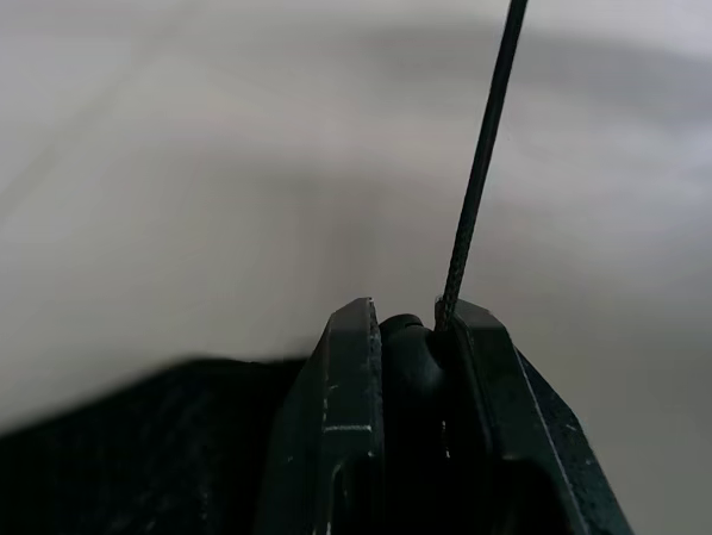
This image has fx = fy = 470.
Give the depth of the surface at (457, 315) relative to the camera. Reply in plain English.
Answer: Roughly 8.1cm from the viewpoint.
The surface at (406, 387) — depth? Reply in plain English.
Answer: Somewhere near 7.0cm.
The surface at (408, 386) — depth? Reply in plain English.
Answer: It's roughly 7.0cm from the lens.
Depth reading at the surface at (485, 362)? Reply in plain English.
Answer: Roughly 6.8cm.
I need to know: is the surface at (343, 392) over 4cm from the camera? (yes/no)
Answer: yes
Does the gap between the lens and the surface at (581, 445) exceed 15cm? (yes/no)
Answer: no
How far are the surface at (406, 387) and the surface at (485, 362) from each other? Reply in plain English.
Answer: Roughly 1.2cm in a straight line.
